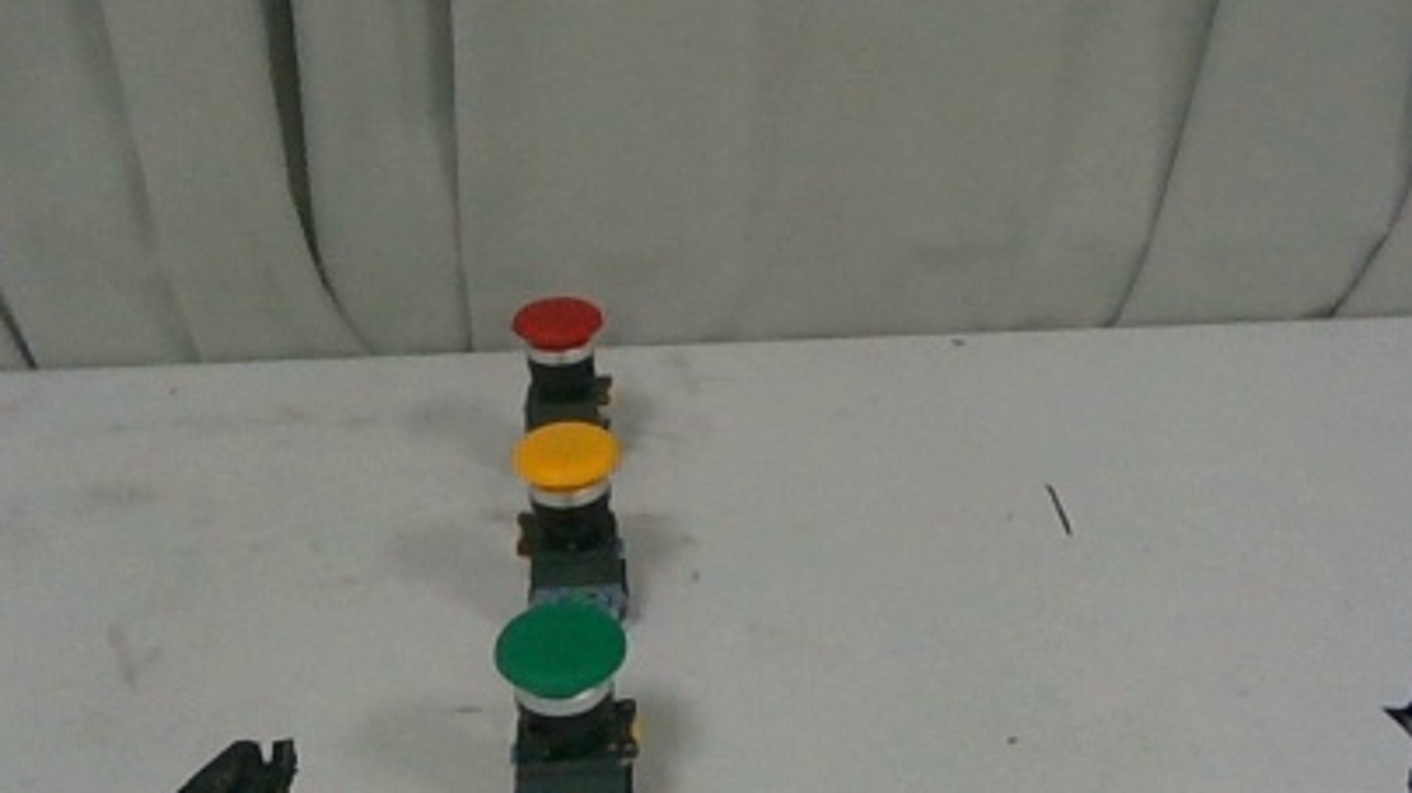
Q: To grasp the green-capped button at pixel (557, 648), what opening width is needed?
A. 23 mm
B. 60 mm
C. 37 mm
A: C. 37 mm
